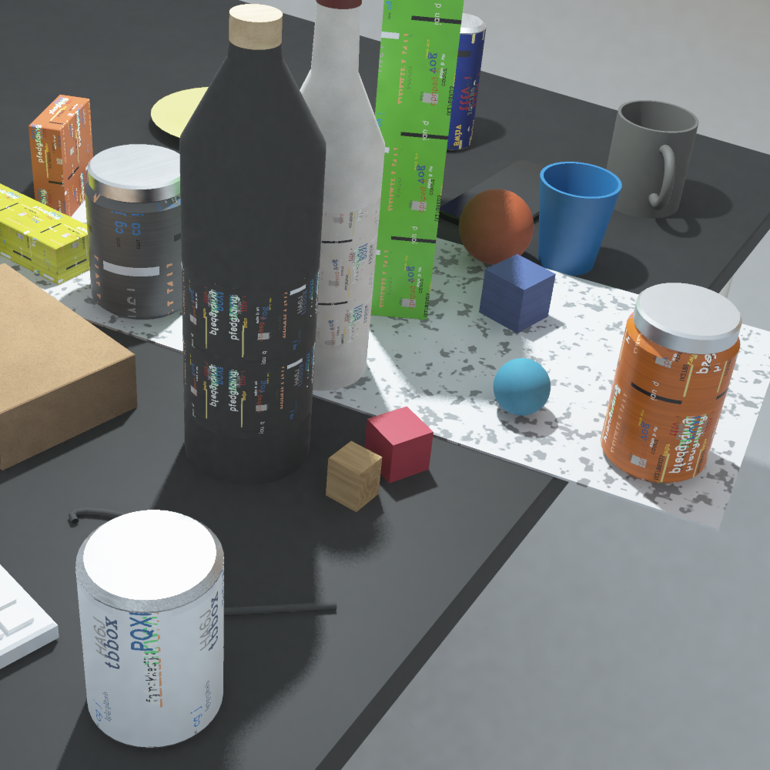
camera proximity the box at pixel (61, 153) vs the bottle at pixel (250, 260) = the bottle
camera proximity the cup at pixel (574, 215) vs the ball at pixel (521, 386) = the ball
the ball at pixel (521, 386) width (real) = 41 mm
